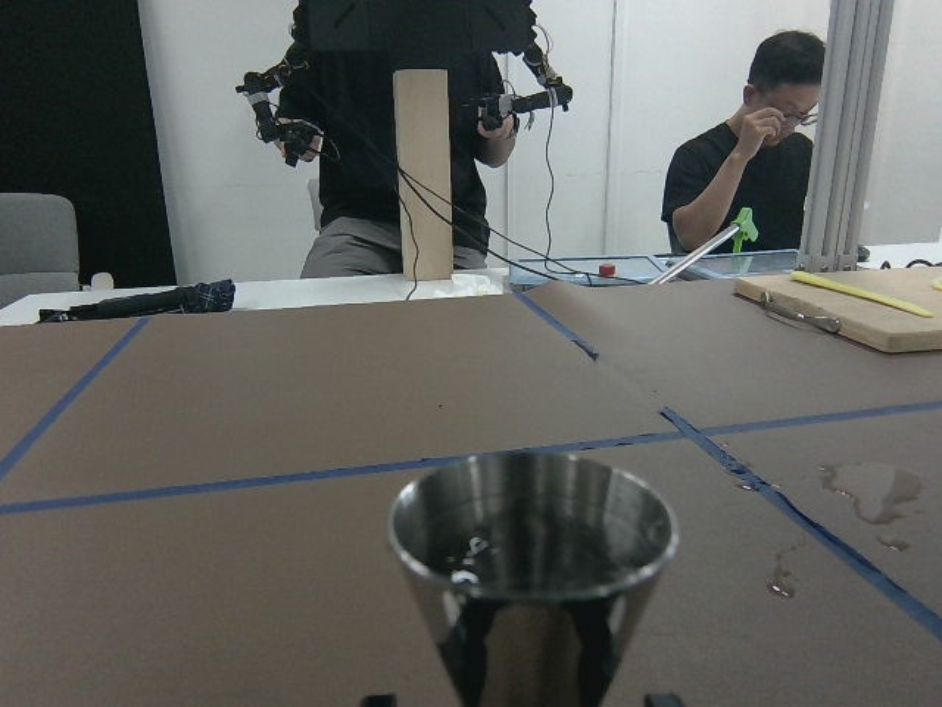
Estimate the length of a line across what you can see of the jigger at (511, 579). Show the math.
Actual size ≈ 4.2 cm
Endpoints: (408, 579), (655, 579)
Apparent size = 655 - 408 = 247 px
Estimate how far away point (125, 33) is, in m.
2.120
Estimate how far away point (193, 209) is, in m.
2.401
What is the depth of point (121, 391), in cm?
51.3
